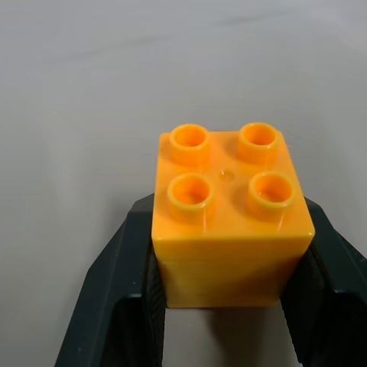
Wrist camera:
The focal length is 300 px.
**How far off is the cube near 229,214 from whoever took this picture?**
64 millimeters

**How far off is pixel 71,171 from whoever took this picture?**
120 millimeters

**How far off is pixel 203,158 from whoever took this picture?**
74 millimeters

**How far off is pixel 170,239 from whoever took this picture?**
62 millimeters

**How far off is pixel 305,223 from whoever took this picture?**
62 millimeters

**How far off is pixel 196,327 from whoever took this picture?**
79 millimeters

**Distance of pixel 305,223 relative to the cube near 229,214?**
16 millimeters

